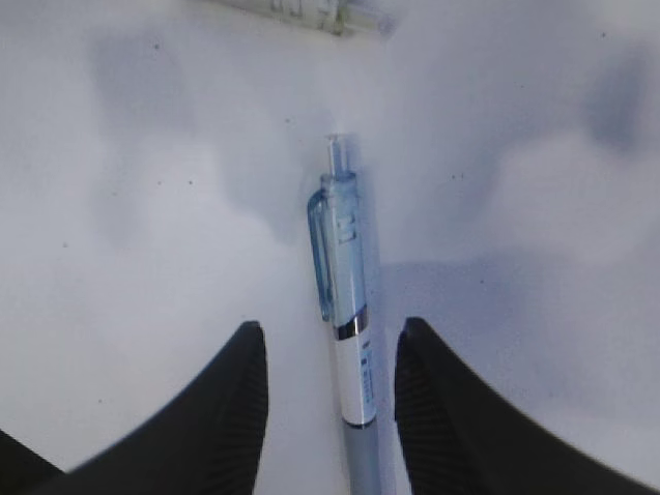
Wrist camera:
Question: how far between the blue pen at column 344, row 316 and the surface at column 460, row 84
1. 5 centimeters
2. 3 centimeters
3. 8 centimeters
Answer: 3. 8 centimeters

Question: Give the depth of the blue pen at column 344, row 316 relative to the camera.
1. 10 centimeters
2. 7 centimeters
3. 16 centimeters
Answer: 3. 16 centimeters

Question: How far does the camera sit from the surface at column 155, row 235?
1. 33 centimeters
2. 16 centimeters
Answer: 2. 16 centimeters

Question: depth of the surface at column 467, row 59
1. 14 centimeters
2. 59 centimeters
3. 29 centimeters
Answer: 1. 14 centimeters

